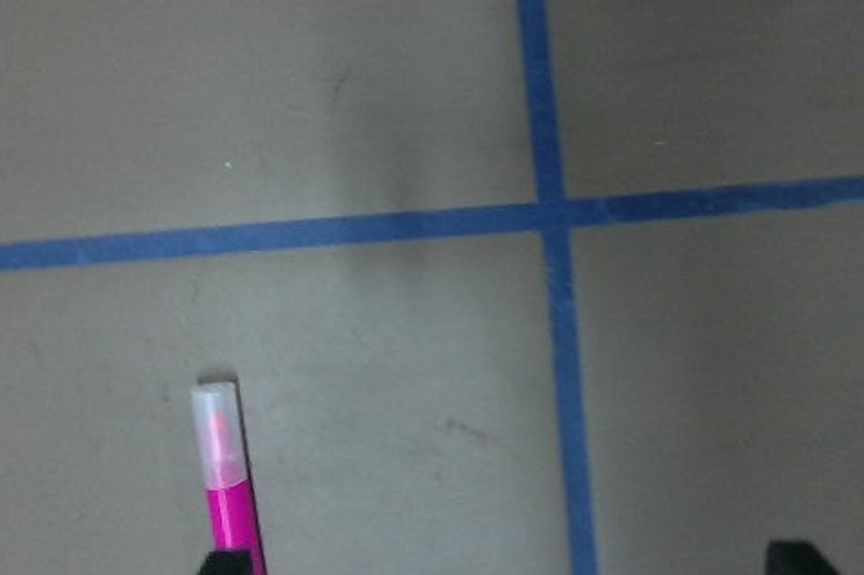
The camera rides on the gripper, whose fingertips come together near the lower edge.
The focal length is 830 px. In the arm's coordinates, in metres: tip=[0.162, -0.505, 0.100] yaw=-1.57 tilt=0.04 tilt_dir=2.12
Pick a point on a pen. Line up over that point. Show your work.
Pen: pixel (211, 399)
Going straight down, the gripper lands at: (489, 375)
Offset right in the picture: about -0.099 m
Offset up in the picture: about -0.008 m
Picture right, in the arm's axes = (cos(yaw), sin(yaw)) = (cos(-1.57), sin(-1.57)) = (0.001, -1.000)
Picture up, in the arm's axes = (-sin(yaw), cos(yaw)) = (1.000, 0.001)
Move = offset right * picture right + offset up * picture up = -0.099 * (0.001, -1.000) + (-0.008) * (1.000, 0.001) = (-0.008, 0.099) m
Goal = tip + move = (0.162, -0.505) + (-0.008, 0.099) = (0.154, -0.406) m
Length of the move = sqrt((-0.008)^2 + 0.099^2) = 0.099 m
Lined up before the move (within 0.02 m)? 0.099 >= 0.02, so no
